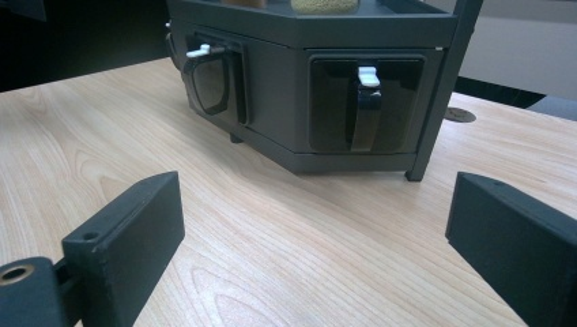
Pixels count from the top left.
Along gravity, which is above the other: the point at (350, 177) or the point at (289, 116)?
the point at (289, 116)
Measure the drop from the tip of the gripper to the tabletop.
11.4 cm
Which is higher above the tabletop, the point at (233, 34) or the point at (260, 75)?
the point at (233, 34)
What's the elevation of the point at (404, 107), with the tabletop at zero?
8.4 cm
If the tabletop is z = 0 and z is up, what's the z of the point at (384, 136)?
5.6 cm
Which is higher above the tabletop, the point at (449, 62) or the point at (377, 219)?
the point at (449, 62)
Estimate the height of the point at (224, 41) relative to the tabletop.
11.8 cm
